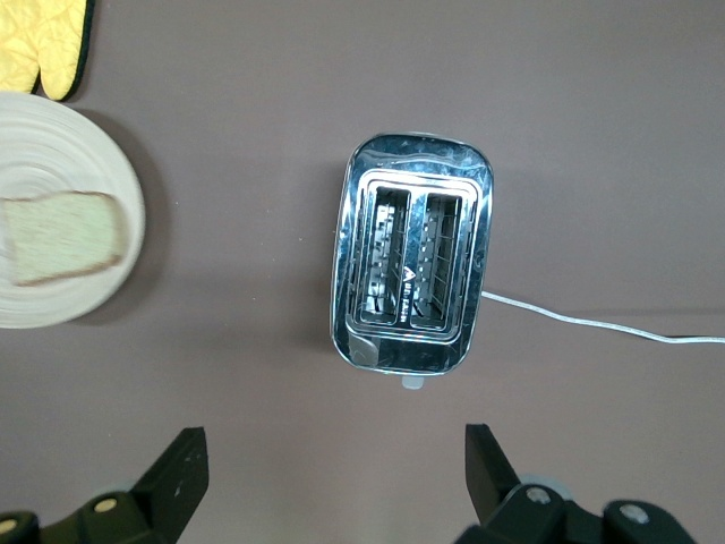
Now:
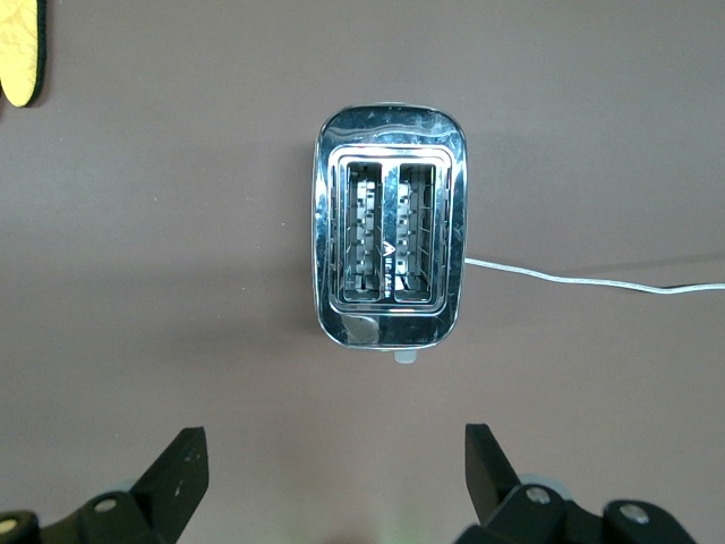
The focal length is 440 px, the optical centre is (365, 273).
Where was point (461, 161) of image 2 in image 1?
[487, 196]
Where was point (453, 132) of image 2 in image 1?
[482, 167]
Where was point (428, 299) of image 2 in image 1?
[443, 328]
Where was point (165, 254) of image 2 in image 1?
[181, 257]
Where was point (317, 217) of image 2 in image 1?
[342, 236]
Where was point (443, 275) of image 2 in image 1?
[459, 306]
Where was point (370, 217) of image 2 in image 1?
[388, 240]
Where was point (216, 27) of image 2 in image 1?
[256, 44]
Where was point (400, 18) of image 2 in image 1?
[434, 53]
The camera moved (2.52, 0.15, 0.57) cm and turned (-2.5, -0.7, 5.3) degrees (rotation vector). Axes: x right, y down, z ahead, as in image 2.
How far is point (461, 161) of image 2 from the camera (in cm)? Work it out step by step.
In image 1: (487, 196)
Lens distortion: small
Without the rotation = (487, 196) rotated by (2.5, 0.7, -5.3) degrees = (485, 164)
Disparity in x = 485 - 461 = 24 px
Pixels from centre = 485 - 365 = 120 px
Depth = (focal length × move right - pixels from centre × move ahead) / disparity = (440 × 2.52 - 120 × 0.57) / 24 = (1108.8 - 68.4) / 24 = 1040.4 / 24 = 43.4 cm
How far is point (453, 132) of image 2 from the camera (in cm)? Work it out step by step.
In image 1: (482, 167)
Lens distortion: small
Without the rotation = (482, 167) rotated by (2.5, 0.7, -5.3) degrees = (478, 135)
Disparity in x = 478 - 453 = 25 px
Pixels from centre = 478 - 365 = 113 px
Depth = (focal length × move right - pixels from centre × move ahead) / disparity = (440 × 2.52 - 113 × 0.57) / 25 = (1108.8 - 64.41) / 25 = 1044.39 / 25 = 41.8 cm
